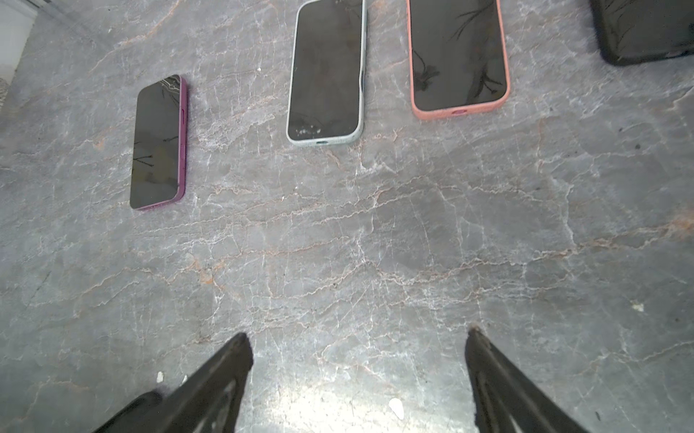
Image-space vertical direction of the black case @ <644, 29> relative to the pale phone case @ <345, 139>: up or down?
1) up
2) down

1) up

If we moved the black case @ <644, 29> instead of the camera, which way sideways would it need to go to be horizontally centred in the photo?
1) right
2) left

2) left

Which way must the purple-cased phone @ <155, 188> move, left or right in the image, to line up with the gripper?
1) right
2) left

1) right

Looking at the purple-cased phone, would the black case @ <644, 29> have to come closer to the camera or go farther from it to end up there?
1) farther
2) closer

1) farther

